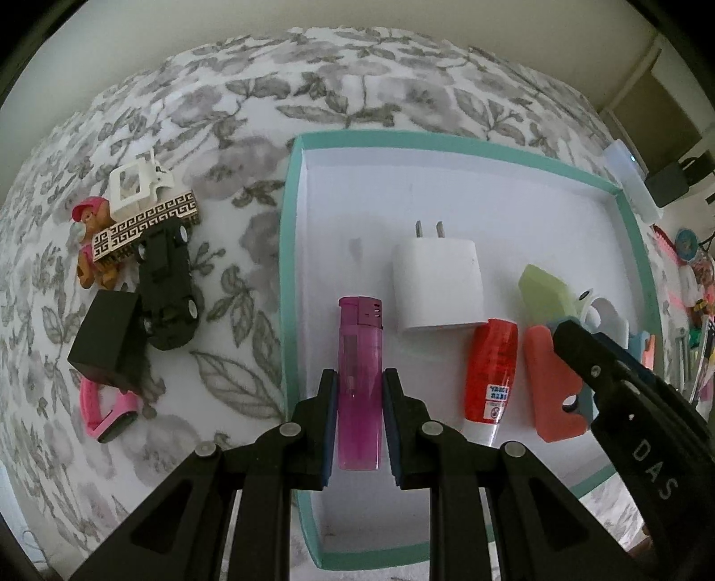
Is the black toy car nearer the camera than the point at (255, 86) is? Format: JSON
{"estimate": true}

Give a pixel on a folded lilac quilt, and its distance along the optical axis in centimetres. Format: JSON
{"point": null, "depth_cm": null}

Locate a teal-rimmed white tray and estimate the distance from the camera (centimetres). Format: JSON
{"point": [288, 250], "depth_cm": 12}

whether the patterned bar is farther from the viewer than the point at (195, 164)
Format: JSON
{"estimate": false}

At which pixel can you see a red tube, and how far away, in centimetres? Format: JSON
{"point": [489, 371], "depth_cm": 12}

